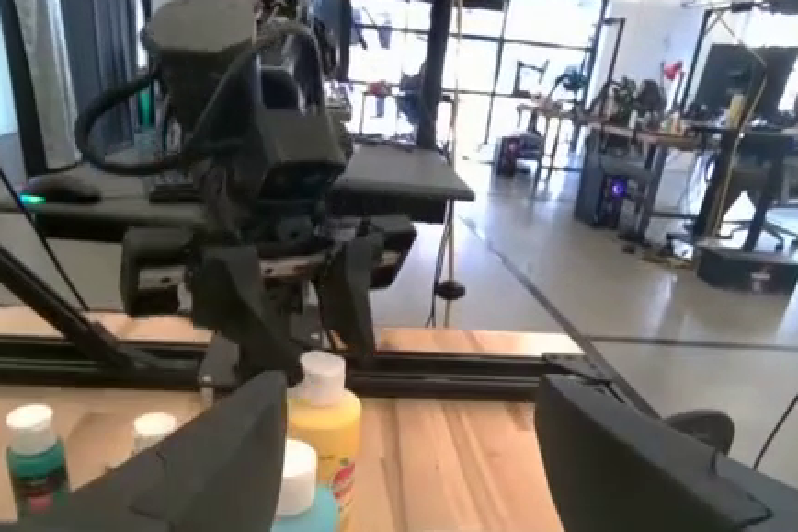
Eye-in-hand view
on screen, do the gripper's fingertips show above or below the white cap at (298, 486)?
above
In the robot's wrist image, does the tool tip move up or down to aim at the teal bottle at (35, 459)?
down
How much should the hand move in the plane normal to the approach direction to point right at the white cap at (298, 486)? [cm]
3.8 cm to the left and 9.5 cm down
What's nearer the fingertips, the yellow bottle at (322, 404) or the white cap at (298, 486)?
the white cap
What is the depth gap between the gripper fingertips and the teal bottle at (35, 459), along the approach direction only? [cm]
22.2 cm
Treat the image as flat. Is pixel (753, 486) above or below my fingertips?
below
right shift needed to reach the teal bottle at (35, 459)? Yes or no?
no
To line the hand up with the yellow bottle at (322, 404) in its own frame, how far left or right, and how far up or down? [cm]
3.4 cm to the left and 10.1 cm down
